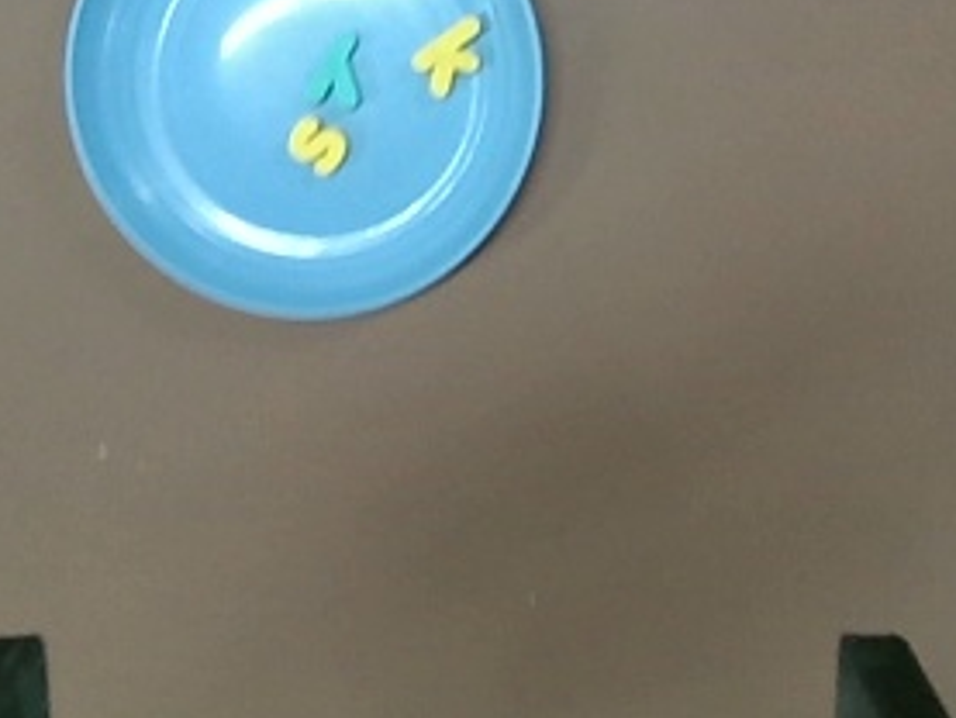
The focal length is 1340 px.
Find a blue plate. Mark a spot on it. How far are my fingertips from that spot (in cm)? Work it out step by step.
Where the fingertips would meet: at (448, 665), depth ≈ 16.4 cm
Blue plate: at (215, 5), depth ≈ 56.7 cm
Forward = object depth - fingertip depth = 56.7 - 16.4 = 40.3 cm
Right of the fingertips ≈ -12.4 cm
Down from the fingertips ≈ -12.8 cm
Total distance = sqrt(forward^2 + right^2 + down^2) = sqrt(40.3^2 + (-12.4)^2 + (-12.8)^2) = 44.1 cm
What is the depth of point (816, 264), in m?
0.59
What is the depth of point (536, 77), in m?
0.56
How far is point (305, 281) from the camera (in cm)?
57.0
